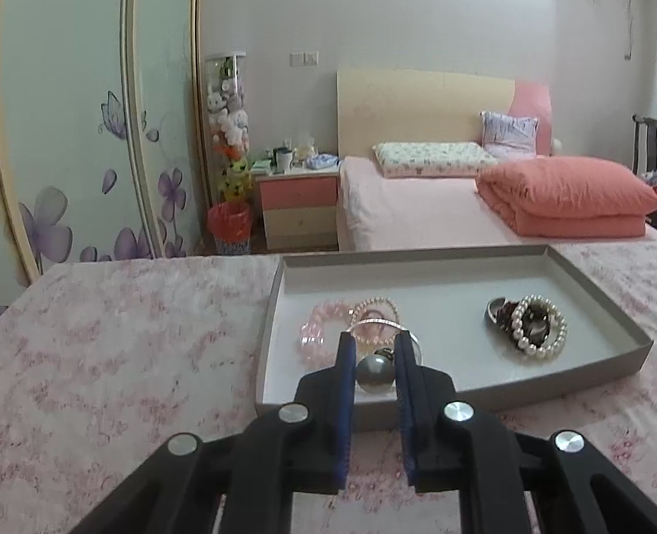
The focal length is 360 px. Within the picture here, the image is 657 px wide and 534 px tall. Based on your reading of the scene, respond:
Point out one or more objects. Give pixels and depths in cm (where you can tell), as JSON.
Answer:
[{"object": "grey tray", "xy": [601, 360]}, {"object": "floral tablecloth", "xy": [81, 372], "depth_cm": 27.9}, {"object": "white pearl bracelet", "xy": [539, 331]}, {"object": "grey pearl earring", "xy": [375, 372], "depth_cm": 11.8}]

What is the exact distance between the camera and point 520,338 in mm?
274

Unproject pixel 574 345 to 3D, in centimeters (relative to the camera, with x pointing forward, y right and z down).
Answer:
(27.3, 22.4, 7.6)

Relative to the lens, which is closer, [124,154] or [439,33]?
[124,154]

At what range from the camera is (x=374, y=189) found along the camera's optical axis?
5.424ft

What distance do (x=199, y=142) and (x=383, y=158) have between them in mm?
1152

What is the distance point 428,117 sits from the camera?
205.1 centimetres

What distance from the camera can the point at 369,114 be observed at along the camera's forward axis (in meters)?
2.049

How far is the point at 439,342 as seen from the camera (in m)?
0.303

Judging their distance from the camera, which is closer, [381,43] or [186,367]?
[186,367]

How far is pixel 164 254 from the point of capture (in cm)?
163.1

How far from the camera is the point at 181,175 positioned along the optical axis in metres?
1.870

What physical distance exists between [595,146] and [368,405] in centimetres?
301.0

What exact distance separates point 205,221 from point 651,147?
3157mm

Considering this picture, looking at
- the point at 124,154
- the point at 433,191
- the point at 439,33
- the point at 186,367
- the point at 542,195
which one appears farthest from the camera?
the point at 439,33

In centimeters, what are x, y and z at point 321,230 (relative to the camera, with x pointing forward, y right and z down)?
(209.2, -4.0, -20.9)

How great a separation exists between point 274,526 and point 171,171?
6.368 feet

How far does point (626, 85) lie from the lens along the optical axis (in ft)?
6.260
